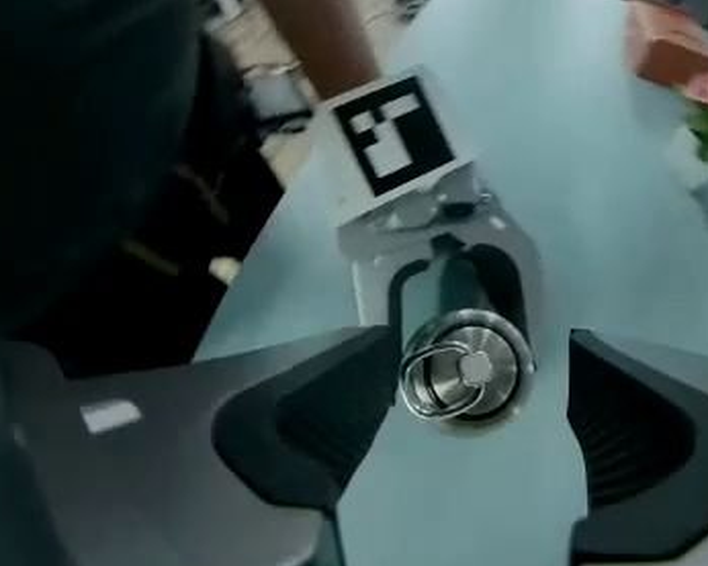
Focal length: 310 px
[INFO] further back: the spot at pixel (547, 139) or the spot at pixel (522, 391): The spot at pixel (547, 139).
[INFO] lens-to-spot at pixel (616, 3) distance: 346 mm.
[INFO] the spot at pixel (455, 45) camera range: 376 mm.
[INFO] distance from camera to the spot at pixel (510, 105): 314 mm.
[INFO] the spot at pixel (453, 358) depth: 130 mm.
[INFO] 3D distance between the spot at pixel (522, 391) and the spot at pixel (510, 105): 355 mm.
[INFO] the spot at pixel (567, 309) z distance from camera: 233 mm.
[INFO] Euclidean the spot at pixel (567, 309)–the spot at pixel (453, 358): 175 mm.
